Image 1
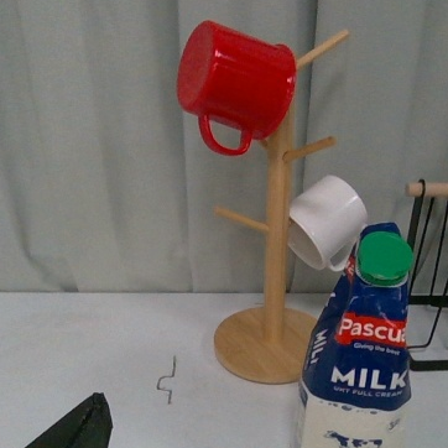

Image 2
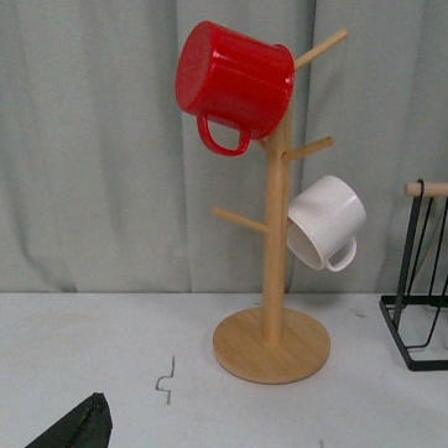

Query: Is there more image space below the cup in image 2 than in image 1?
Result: no
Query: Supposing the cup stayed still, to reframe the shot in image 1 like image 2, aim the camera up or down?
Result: up
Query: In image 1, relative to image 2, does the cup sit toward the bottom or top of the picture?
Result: top
